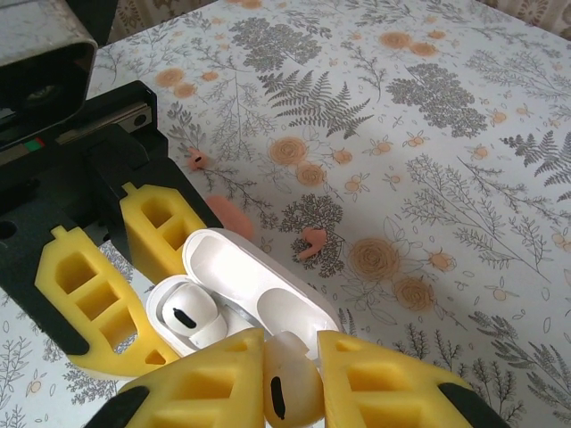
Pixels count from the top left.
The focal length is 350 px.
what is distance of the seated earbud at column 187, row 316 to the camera Approximately 0.105m
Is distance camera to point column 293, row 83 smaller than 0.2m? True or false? False
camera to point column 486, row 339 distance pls Approximately 0.250m
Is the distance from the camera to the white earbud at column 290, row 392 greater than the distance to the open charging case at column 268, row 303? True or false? False
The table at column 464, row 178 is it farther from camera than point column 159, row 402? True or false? True
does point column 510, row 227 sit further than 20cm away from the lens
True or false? True
